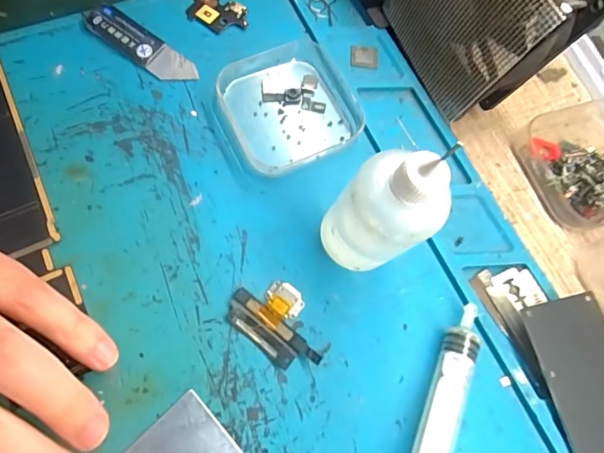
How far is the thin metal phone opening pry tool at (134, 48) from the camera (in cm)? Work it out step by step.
Edges: (92, 9), (194, 81)
True span across the view ≈ 6.7 cm
Span in the image = √((194 − 92)² + (81 − 9)²) = 125 px
Focal length ≈ 450 px
Distance = focal length × true span ÷ span in the image = 450 × 6.7 ÷ 125 = 24.1 cm
